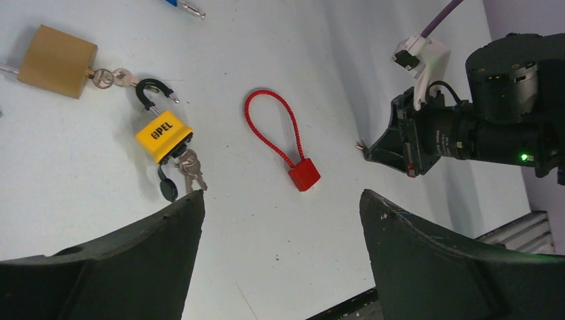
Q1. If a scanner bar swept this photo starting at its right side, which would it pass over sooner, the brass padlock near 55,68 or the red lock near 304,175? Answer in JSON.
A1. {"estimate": "the red lock"}

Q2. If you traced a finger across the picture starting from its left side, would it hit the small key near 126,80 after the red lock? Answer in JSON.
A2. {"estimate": "no"}

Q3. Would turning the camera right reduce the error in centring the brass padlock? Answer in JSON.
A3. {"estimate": "no"}

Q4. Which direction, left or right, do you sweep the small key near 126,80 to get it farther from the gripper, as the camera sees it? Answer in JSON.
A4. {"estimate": "left"}

